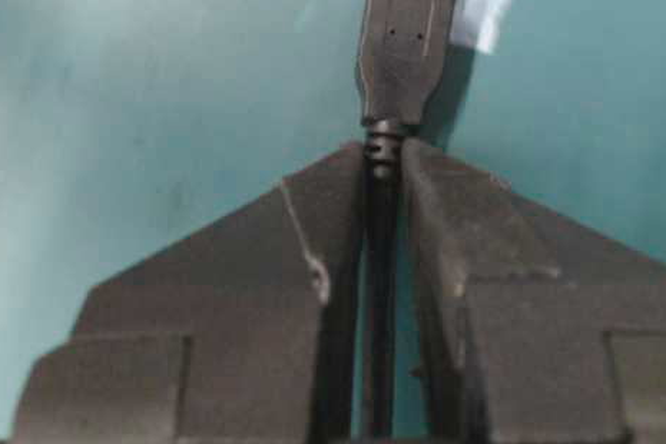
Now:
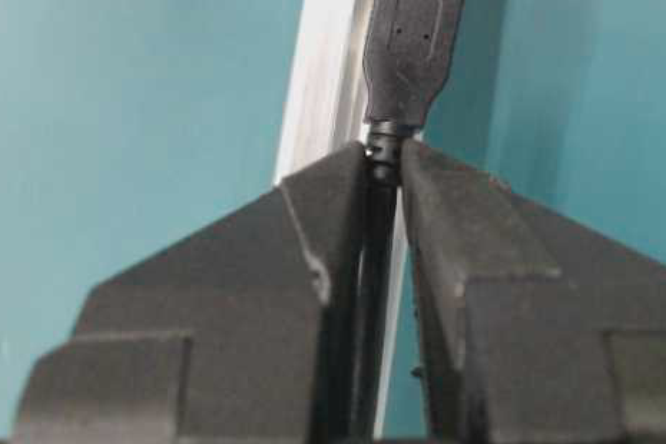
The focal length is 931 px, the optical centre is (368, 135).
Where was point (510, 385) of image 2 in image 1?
on the gripper
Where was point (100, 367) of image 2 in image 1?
on the gripper
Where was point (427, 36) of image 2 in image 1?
moved
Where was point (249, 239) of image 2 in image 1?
on the gripper
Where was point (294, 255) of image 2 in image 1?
on the gripper
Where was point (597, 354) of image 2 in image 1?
on the gripper
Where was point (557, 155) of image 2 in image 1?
out of view
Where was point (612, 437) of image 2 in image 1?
on the gripper
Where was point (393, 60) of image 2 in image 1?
moved
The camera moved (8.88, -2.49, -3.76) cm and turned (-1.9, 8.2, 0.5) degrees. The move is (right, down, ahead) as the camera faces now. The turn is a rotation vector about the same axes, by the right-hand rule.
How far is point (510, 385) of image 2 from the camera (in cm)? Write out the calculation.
Same point in image 1: it moves with the camera, so can't triangulate
Depth: about 7.2 cm
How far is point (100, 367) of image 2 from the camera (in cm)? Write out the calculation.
Same point in image 1: it moves with the camera, so can't triangulate
Depth: about 7.2 cm
